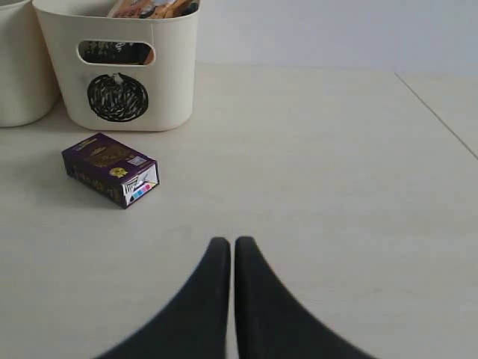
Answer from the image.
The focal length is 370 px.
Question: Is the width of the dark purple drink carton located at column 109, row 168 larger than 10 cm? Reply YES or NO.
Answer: NO.

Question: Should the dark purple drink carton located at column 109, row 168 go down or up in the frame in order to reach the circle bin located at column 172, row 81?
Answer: Up.

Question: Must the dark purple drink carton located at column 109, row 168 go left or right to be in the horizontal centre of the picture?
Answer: Right.

